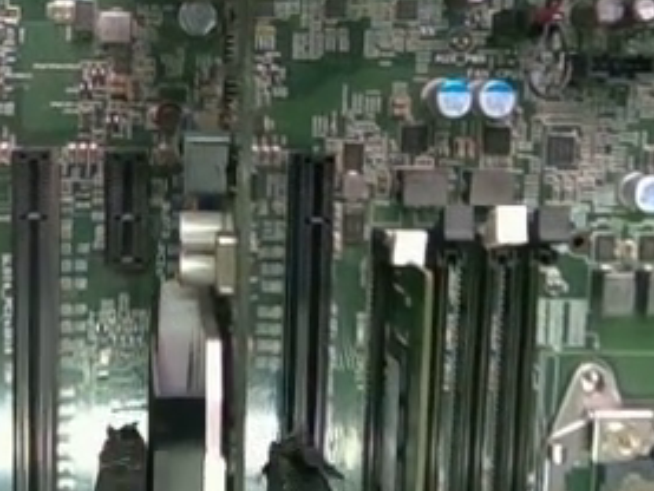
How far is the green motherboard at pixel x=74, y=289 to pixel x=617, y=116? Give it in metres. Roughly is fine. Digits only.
0.13
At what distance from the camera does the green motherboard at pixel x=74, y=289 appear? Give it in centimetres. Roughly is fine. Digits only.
21
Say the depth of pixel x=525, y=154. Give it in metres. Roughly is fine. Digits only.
0.22
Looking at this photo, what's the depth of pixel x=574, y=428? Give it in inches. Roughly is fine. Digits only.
9
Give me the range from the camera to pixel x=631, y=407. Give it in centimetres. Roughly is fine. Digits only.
23
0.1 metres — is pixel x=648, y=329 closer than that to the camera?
Nope.
